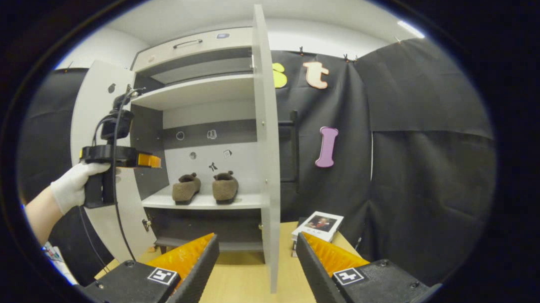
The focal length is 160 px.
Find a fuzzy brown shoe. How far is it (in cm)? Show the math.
Pixel: (225, 184)
Edges: (212, 187), (237, 187)
Span in pixels = 237 - 212 = 25 px
Actual span ≈ 8.6 cm
Depth = focal length · actual span / span in pixels = 160 · 8.6 / 25 = 55.0 cm
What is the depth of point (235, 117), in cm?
72.3
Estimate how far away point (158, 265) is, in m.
0.075
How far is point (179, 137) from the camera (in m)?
0.725
